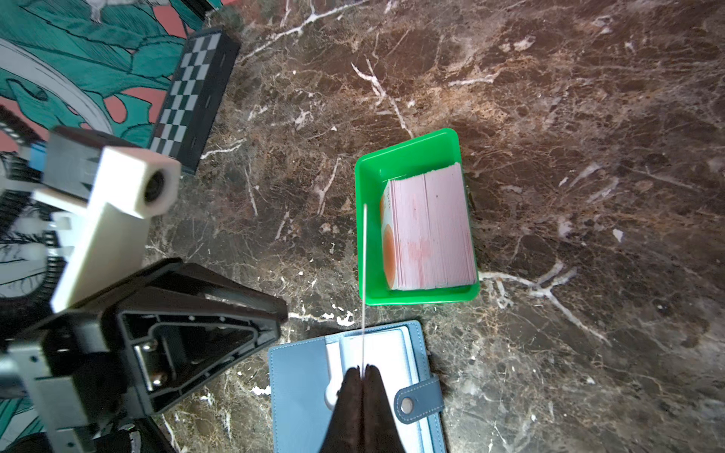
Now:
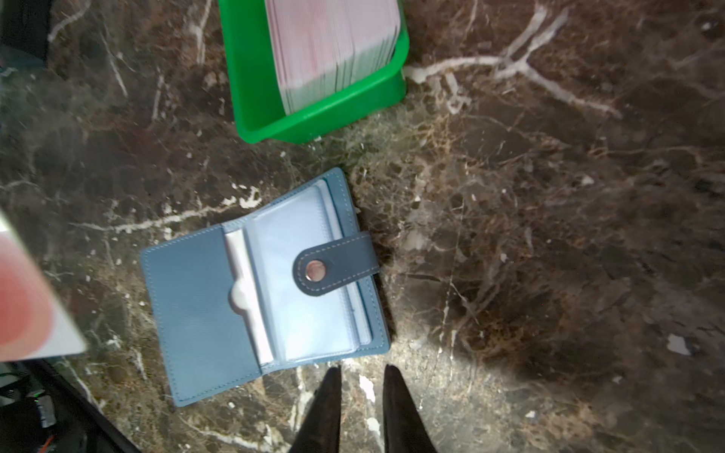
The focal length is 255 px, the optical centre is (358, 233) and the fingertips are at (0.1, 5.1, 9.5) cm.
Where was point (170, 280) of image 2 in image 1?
[287, 374]
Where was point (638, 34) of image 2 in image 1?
[620, 298]
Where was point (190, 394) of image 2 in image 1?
out of view
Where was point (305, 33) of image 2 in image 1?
[416, 261]
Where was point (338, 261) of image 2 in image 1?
[420, 400]
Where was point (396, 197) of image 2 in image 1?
[457, 352]
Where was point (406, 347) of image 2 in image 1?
out of view
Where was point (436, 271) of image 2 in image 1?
[484, 415]
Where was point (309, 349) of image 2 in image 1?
out of view
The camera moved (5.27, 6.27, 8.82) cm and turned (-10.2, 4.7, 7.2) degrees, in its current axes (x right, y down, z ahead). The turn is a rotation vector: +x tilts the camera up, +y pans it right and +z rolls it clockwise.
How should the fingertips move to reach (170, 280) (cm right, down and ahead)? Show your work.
Same point in image 1: (287, 374)
Lens distortion: small
Corrected for the turn = (287, 374) rotated by (10.2, -4.7, -7.2) degrees = (285, 330)
Parallax in x = 285 - 170 = 115 px
Pixels from centre = 285 - 358 = -73 px
Depth = (focal length · move right - pixels from centre · move ahead) / parallax = (255 · 5.27 - (-73) · 8.82) / 115 = (1343.85 - (-643.86)) / 115 = 1987.71 / 115 = 17.3 cm
Right of the camera ≈ -12.8 cm
Down from the camera ≈ 3.0 cm
From the fingertips = (right, down, depth) - fingertips = (-12.8, 3.0, 17.3) - (0.1, 5.1, 9.5) = (-12.9, -2.1, 7.8) cm
Would closing now pinch that exact spot? no
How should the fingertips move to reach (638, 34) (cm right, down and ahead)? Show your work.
Same point in image 1: (620, 298)
Lens distortion: small, but non-square pixels can throw off triangulation
Depth ≈ 10.5 cm
Right of the camera ≈ 11.6 cm
Down from the camera ≈ -7.7 cm
From the fingertips = (right, down, depth) - fingertips = (11.6, -7.7, 10.5) - (0.1, 5.1, 9.5) = (11.5, -12.8, 1.0) cm
Would closing now pinch that exact spot? no
